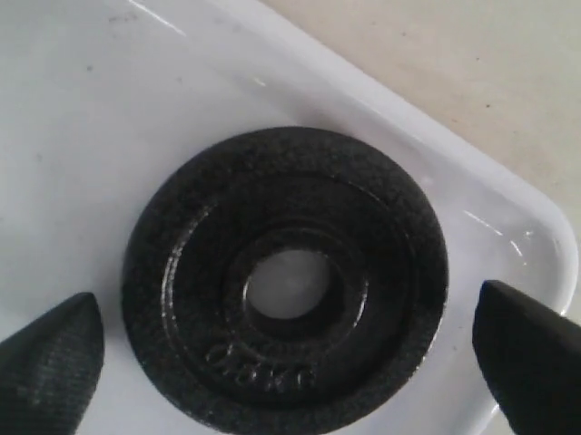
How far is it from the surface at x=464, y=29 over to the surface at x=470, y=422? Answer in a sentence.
The actual distance between the surface at x=464, y=29 and the surface at x=470, y=422 is close to 12.5 cm.
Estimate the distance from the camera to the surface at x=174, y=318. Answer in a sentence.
From the viewpoint of this photo, the surface at x=174, y=318 is 11.9 cm away.
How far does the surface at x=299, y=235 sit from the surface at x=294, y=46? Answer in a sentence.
The real-world distance between the surface at x=294, y=46 and the surface at x=299, y=235 is approximately 5.2 cm.
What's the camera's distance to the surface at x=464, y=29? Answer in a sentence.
Measured from the camera, the surface at x=464, y=29 is 13.1 cm away.
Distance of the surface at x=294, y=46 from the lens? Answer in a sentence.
Relative to the camera, the surface at x=294, y=46 sits at a depth of 12.3 cm.
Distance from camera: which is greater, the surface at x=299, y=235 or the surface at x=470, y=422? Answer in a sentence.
Given the surface at x=299, y=235 and the surface at x=470, y=422, the farther one from the lens is the surface at x=470, y=422.
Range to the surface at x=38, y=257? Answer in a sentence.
The z-distance from the camera to the surface at x=38, y=257 is 12.3 cm.
